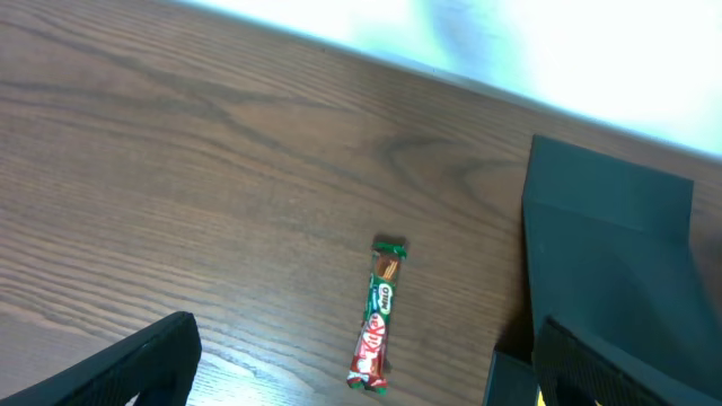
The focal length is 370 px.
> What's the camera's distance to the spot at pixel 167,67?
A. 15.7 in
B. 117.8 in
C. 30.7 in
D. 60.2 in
A
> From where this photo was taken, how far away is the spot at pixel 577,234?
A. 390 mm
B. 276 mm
A
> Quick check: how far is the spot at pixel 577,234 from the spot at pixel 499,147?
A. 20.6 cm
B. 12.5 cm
B
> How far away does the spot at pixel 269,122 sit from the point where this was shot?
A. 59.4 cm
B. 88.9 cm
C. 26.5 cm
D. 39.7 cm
D
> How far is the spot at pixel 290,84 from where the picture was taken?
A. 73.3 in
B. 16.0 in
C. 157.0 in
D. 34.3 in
B
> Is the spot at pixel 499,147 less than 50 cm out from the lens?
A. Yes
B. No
A
